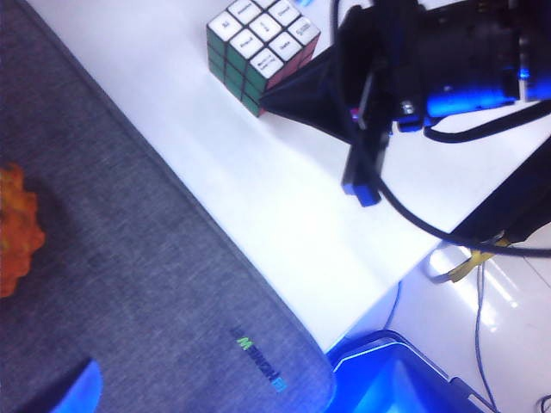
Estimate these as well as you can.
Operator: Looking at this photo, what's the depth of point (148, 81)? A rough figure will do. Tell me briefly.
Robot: Point (148, 81) sits 31 cm from the camera.
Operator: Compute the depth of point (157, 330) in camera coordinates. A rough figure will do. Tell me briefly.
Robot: From where the picture was taken, point (157, 330) is about 25 cm away.
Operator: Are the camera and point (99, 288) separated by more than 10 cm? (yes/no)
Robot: yes
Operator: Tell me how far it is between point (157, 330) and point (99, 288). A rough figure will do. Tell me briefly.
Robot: The Euclidean distance from point (157, 330) to point (99, 288) measures 5 cm.
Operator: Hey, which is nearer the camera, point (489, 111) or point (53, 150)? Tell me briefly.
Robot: Checking point (489, 111) against point (53, 150), the one with less depth is point (53, 150).
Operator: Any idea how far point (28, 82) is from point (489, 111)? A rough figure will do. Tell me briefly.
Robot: The straight-line distance between point (28, 82) and point (489, 111) is 37 cm.
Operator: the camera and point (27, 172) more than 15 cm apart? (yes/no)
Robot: yes
